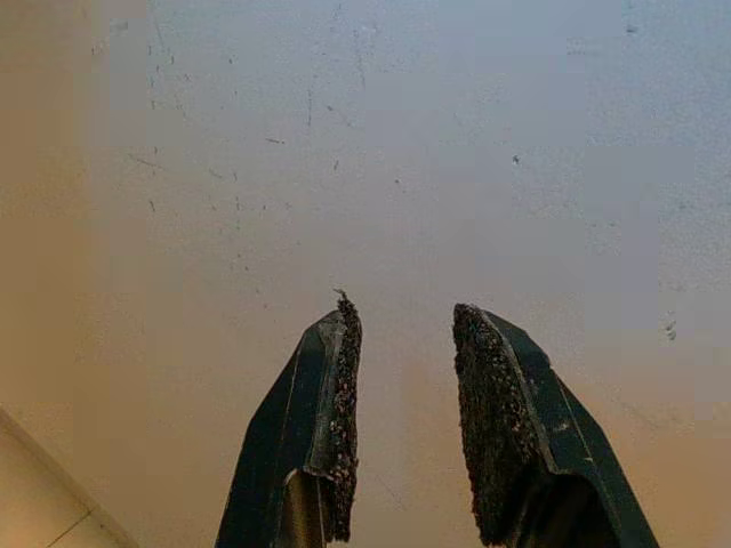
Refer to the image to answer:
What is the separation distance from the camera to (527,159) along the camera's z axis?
0.481ft

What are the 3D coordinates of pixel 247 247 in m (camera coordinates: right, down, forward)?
(-0.062, -0.011, 0.241)

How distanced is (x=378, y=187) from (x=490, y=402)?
0.376 ft

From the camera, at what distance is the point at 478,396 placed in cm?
9.5

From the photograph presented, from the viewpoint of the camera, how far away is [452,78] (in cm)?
15.2

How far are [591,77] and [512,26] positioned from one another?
0.089 ft

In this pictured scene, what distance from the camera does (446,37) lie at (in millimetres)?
149

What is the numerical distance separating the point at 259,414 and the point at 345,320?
0.031m

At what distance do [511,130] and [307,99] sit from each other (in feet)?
0.277

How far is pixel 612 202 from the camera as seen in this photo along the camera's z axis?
0.137 m

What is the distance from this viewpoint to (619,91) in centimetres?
12.8

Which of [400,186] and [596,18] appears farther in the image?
[400,186]

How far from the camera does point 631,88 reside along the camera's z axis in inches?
4.98

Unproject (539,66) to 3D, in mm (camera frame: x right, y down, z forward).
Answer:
(51, -59, 135)

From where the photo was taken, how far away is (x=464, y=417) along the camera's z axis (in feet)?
0.338

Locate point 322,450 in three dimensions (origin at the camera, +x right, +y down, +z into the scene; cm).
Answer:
(-0.7, 2.8, 7.1)

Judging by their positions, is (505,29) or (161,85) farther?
(161,85)

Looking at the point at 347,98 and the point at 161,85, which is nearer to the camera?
the point at 347,98

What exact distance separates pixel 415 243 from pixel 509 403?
0.355ft

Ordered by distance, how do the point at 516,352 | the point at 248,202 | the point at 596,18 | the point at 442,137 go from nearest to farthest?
the point at 516,352 < the point at 596,18 < the point at 442,137 < the point at 248,202

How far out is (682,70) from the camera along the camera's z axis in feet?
0.396

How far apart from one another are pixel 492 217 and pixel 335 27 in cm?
9.1

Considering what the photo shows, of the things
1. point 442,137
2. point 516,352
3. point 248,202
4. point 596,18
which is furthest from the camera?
point 248,202
